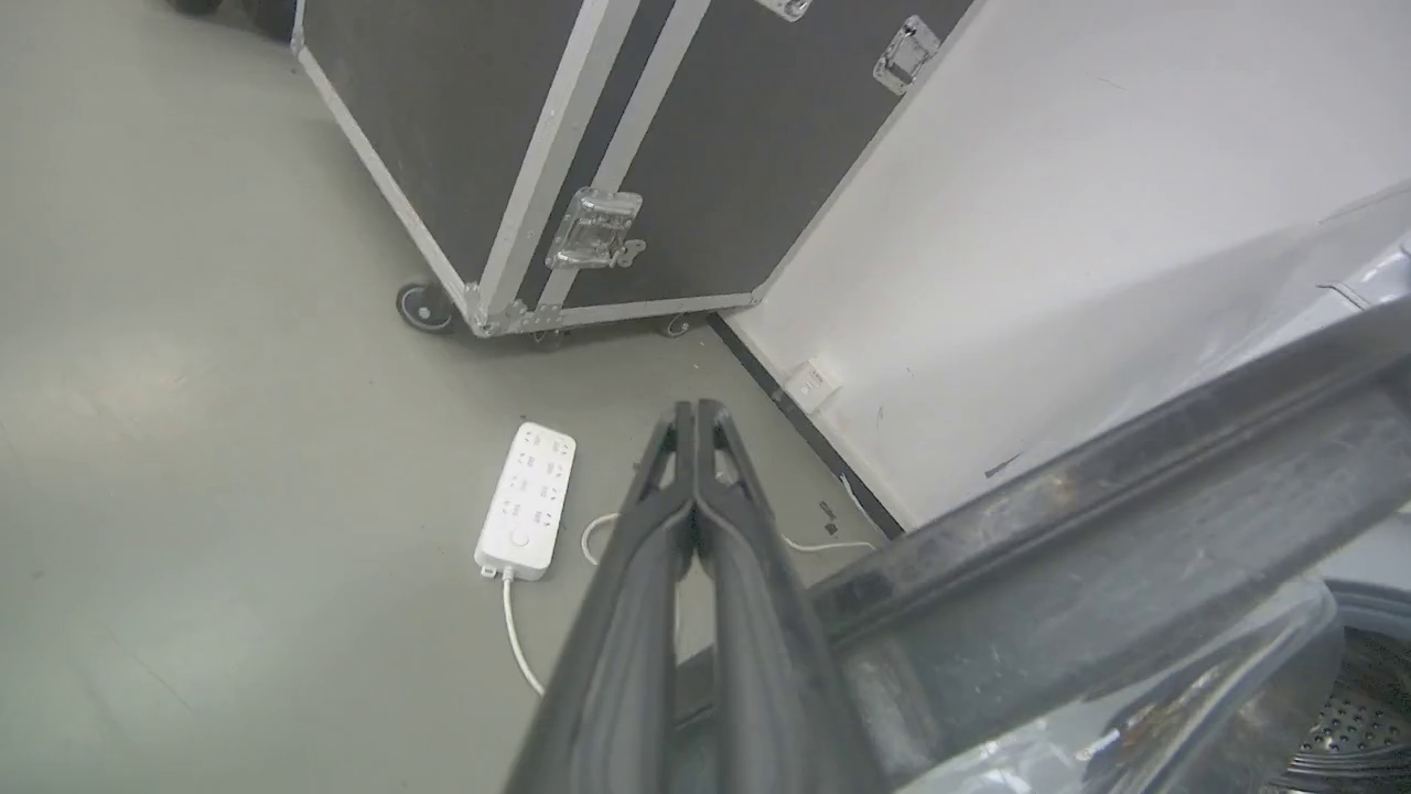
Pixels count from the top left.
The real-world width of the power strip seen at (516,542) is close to 97 millimeters.
